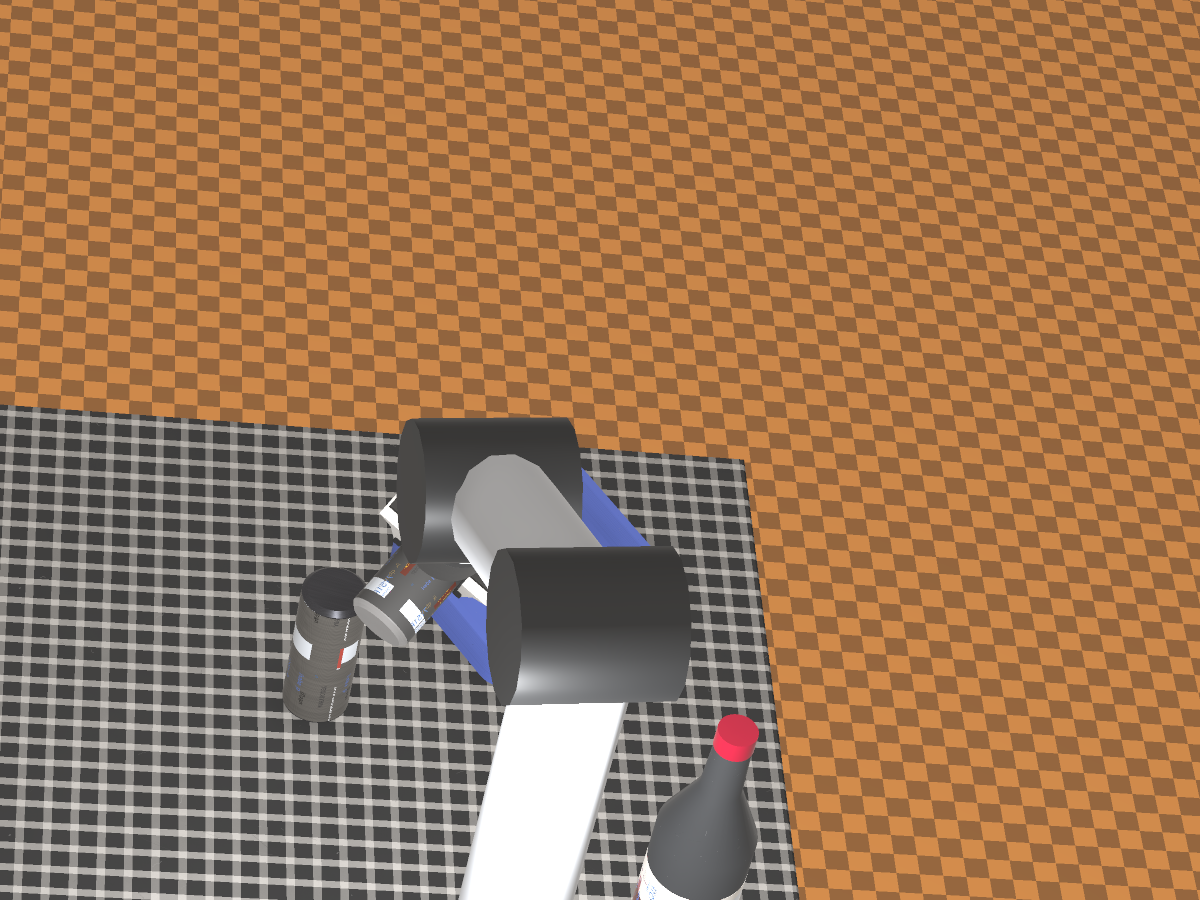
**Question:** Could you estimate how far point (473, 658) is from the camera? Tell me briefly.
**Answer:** About 3.3 m.

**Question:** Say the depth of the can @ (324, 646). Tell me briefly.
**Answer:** About 3.1 m.

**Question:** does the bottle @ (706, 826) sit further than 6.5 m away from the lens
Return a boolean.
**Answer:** false

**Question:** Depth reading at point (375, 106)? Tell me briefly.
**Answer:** Looks like 5.1 m.

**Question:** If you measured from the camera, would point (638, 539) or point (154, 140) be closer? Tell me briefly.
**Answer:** Closer: point (638, 539)

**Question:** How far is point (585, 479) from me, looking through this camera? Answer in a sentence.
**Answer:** It's roughly 3.4 m from the lens.

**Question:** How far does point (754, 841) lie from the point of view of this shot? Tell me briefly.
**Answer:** 3.0 m.

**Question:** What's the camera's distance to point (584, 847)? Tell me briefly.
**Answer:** Depth: 2.8 m.

